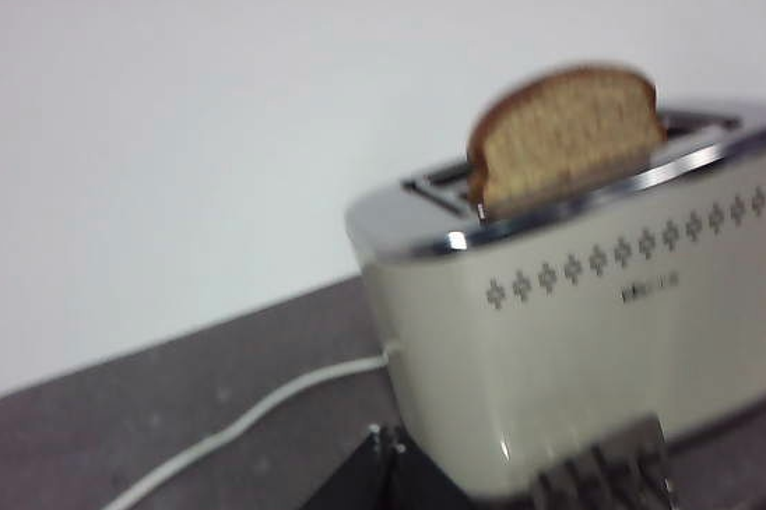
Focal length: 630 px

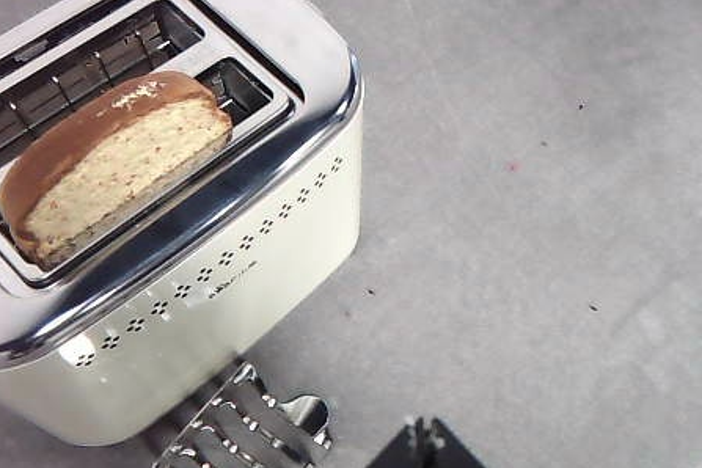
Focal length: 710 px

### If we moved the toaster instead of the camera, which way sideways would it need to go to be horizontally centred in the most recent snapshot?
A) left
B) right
B)

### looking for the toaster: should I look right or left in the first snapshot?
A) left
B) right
B)

